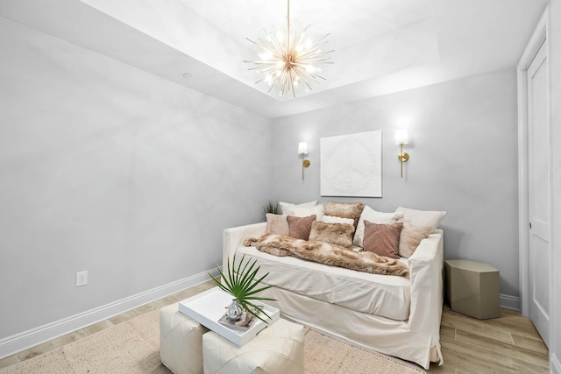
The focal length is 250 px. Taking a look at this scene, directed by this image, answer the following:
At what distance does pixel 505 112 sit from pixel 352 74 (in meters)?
1.53

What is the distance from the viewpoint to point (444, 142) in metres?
2.76

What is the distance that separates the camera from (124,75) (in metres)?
2.42

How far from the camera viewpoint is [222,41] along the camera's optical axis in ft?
8.62

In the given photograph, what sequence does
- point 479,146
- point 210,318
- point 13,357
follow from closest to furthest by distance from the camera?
point 210,318, point 13,357, point 479,146

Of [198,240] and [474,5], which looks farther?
[198,240]

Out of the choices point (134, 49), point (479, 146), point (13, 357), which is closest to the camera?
point (13, 357)

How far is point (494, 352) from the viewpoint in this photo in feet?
5.80

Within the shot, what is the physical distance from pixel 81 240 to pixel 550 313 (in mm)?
3426

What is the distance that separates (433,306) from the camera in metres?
1.65

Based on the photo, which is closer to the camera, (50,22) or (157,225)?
(50,22)

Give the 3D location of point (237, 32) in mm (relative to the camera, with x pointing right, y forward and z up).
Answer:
(-446, 2668, 1620)

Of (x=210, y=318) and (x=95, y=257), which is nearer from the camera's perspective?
(x=210, y=318)

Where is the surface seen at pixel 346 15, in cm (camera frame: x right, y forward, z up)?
(63, 240, 162)

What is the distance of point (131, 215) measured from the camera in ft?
8.14

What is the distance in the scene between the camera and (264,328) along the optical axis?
1.38 m

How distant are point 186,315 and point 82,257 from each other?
1267 millimetres

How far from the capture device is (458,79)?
106 inches

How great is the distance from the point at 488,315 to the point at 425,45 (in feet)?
8.19

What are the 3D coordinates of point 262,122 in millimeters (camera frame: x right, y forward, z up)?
(-287, 4055, 1035)

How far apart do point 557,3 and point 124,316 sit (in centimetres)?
390

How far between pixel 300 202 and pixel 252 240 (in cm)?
124

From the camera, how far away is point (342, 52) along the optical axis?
9.52 feet
